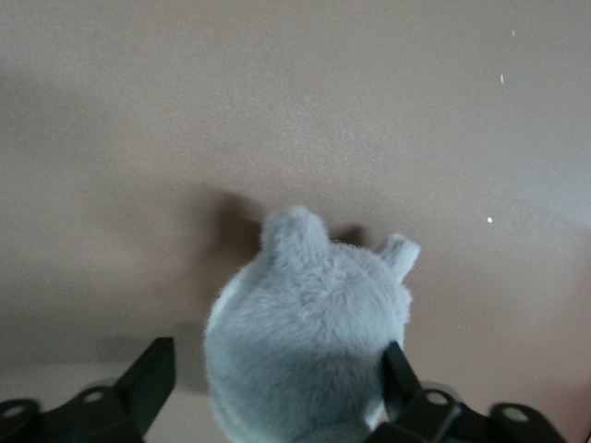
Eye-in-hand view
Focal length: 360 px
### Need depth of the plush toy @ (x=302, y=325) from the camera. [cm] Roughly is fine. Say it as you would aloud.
twelve centimetres

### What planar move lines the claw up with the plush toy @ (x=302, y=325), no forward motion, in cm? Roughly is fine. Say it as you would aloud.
right: one centimetre / up: three centimetres

